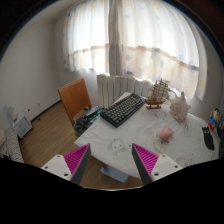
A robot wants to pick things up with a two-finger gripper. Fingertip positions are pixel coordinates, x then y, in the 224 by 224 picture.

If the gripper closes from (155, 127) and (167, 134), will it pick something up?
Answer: No

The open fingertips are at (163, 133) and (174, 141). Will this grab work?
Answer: No

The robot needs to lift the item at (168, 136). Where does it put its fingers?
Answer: [[160, 130], [171, 137]]

